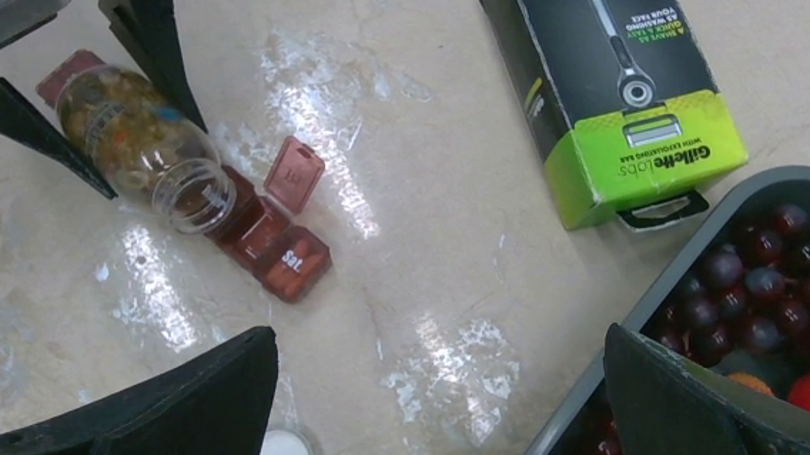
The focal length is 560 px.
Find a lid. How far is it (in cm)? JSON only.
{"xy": [295, 173], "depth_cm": 31.0}
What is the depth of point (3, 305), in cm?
31.6
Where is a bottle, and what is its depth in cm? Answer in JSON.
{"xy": [163, 163], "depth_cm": 26.0}
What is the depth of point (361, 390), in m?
0.320
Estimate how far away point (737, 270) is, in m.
0.297
